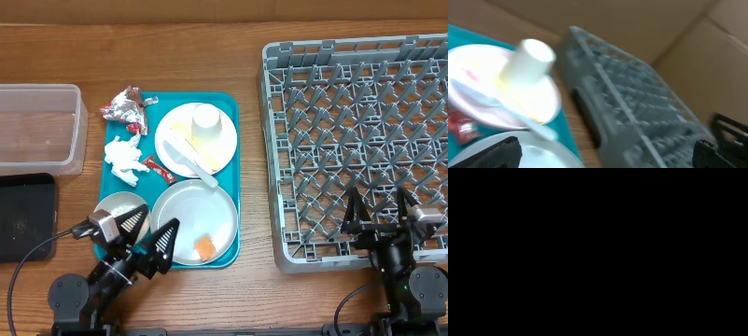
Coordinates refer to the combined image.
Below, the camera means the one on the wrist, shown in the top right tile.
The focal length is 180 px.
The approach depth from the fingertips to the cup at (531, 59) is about 0.21 meters.
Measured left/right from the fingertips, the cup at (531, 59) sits 0.12 meters left.
